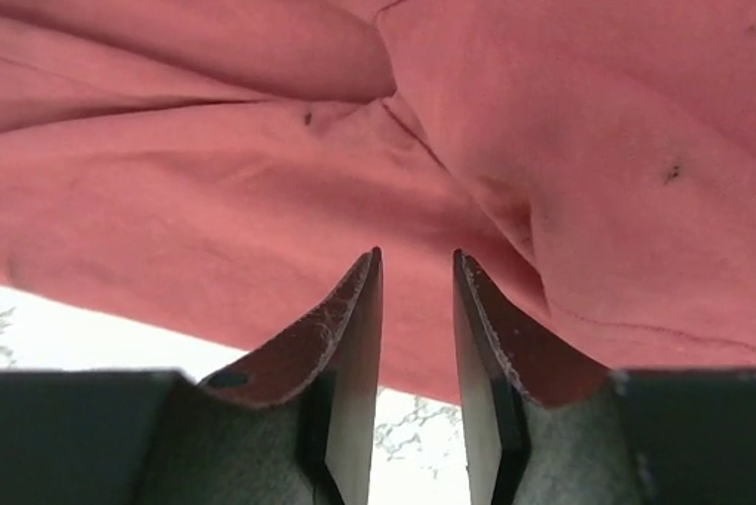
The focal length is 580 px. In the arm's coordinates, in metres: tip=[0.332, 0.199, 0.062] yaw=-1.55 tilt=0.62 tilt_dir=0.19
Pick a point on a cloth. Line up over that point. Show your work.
Cloth: at (585, 59)
Going straight down, the gripper lands at: (432, 215)
Error right in the picture: about 0.045 m
Error up in the picture: about 0.051 m
Picture right, in the arm's axes = (cos(yaw), sin(yaw)) = (cos(-1.55), sin(-1.55)) = (0.021, -1.000)
Picture up, in the arm's axes = (-sin(yaw), cos(yaw)) = (1.000, 0.021)
Move = error right * picture right + error up * picture up = 0.045 * (0.021, -1.000) + 0.051 * (1.000, 0.021) = (0.052, -0.044) m
Target = tip + move = (0.332, 0.199) + (0.052, -0.044) = (0.384, 0.155) m
Length of the move = sqrt(0.052^2 + (-0.044)^2) = 0.068 m
Lined up to begin with (within 0.02 m)? 0.068 >= 0.02, so no
